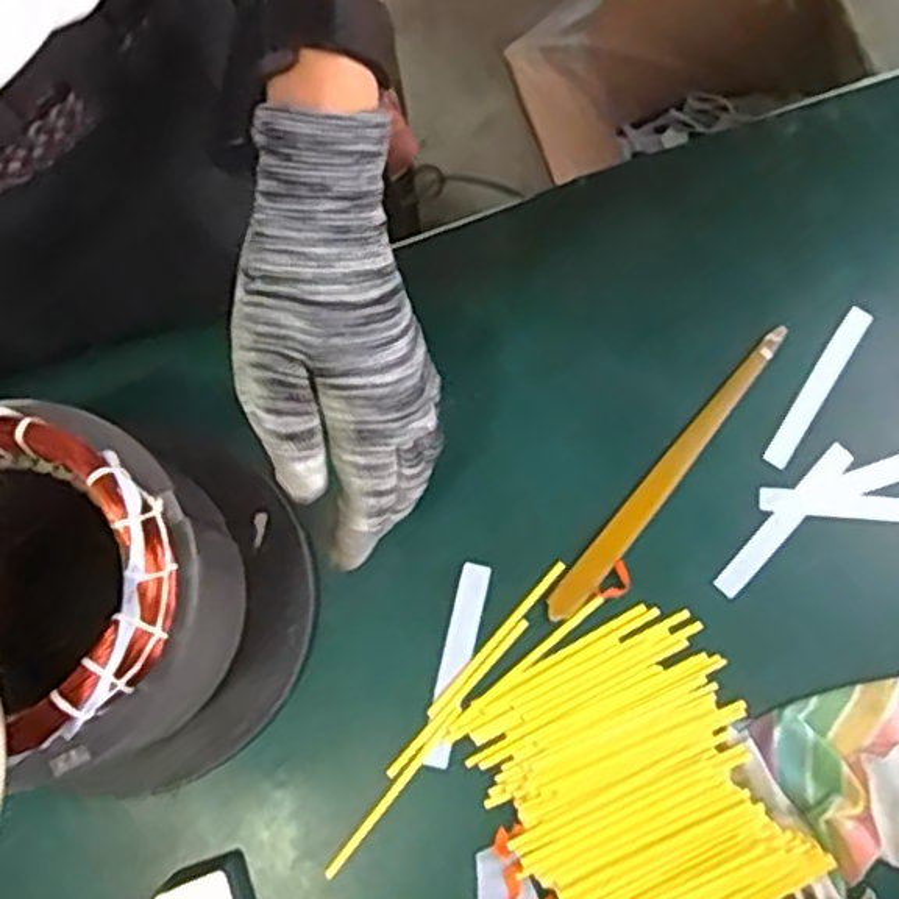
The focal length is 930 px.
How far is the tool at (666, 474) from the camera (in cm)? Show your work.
Edges: (787, 329), (549, 620)
Actual size across the line of sight ≈ 21.6 cm
Apparent size = √((787 - 549)² + (620 - 329)²) = 376 px
Depth = focal length · actual size / apparent size = 930 · 21.6 / 376 = 53.4 cm
